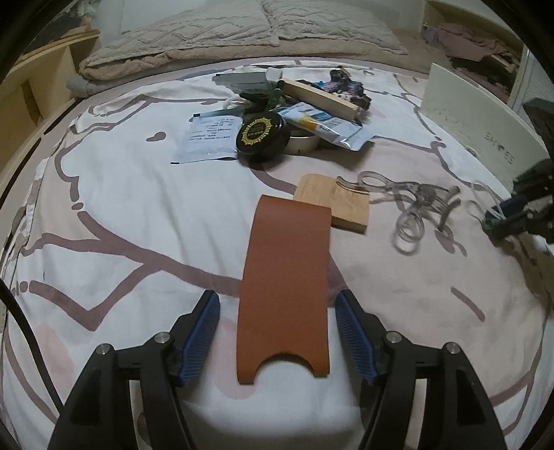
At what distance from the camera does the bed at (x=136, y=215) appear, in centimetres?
14.5 centimetres

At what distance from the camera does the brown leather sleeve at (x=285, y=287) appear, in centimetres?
10.8 centimetres

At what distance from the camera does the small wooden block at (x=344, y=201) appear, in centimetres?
15.0 centimetres

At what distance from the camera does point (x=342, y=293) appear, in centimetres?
10.5 centimetres

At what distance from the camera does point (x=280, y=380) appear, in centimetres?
8.4 centimetres

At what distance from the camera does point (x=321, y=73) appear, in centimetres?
36.0 centimetres

